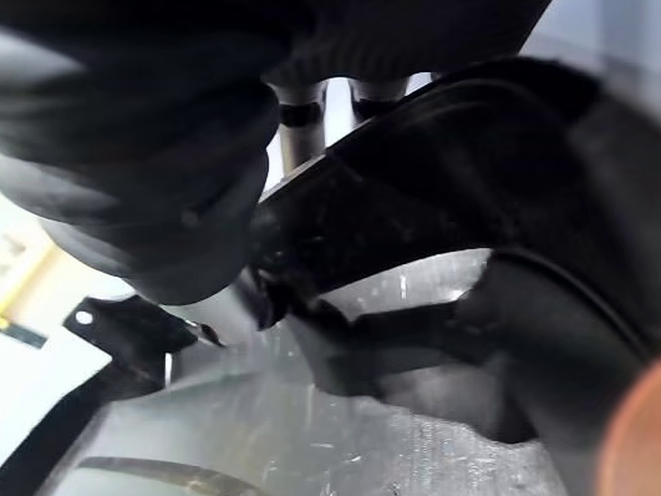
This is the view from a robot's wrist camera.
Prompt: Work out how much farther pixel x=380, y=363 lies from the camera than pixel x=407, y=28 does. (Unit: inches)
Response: 2.7

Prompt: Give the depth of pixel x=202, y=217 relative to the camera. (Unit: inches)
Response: 2.8

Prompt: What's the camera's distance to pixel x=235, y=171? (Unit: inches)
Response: 2.7

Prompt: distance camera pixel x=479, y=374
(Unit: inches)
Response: 5.5

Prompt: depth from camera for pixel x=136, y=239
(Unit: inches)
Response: 2.7

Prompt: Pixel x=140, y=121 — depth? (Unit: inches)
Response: 2.0

